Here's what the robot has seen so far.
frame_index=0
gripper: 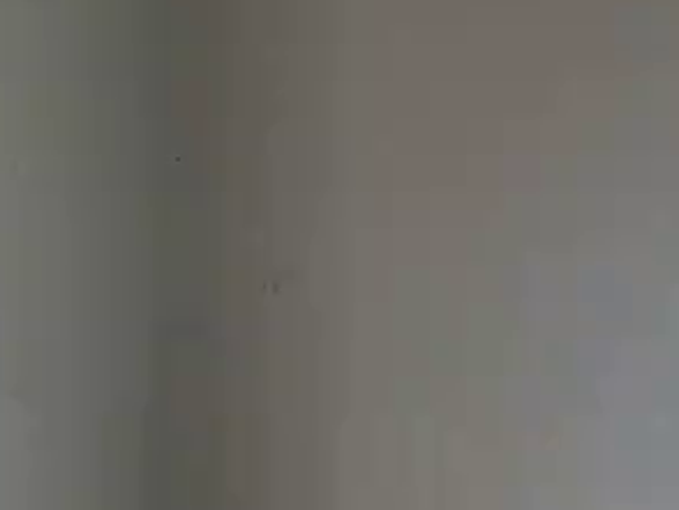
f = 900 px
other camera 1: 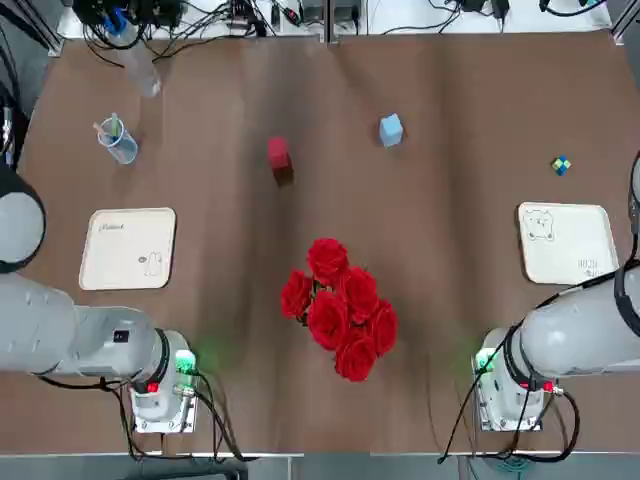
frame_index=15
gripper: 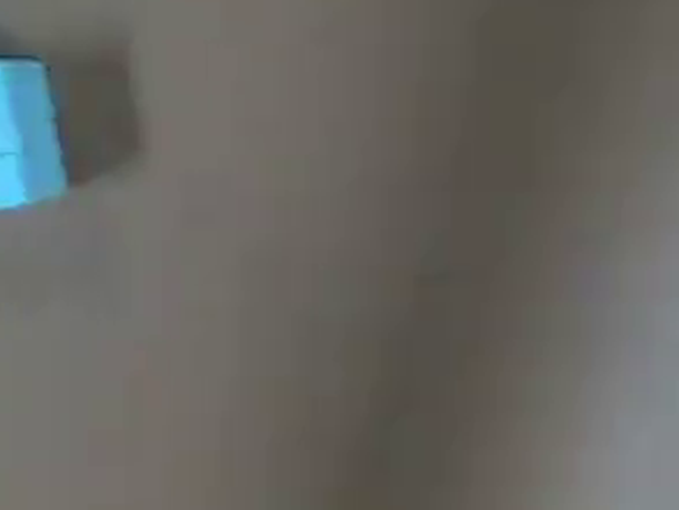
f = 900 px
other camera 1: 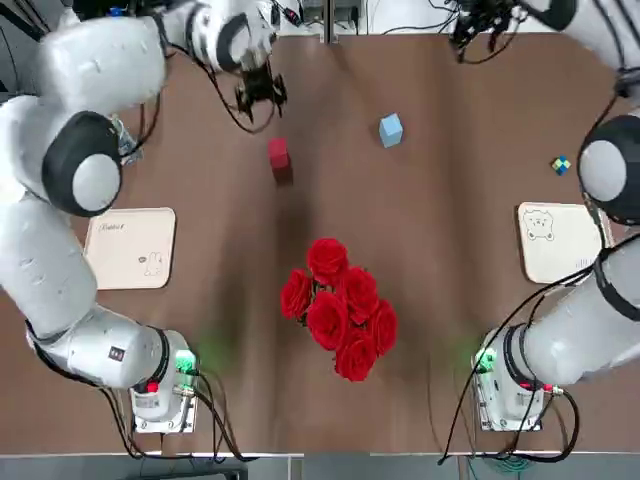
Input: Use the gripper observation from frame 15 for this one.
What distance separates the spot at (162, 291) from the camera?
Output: about 18.1 inches
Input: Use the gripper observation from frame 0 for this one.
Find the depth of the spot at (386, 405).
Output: about 23.3 inches
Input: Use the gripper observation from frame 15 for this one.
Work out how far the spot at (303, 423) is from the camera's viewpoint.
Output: about 18.7 inches
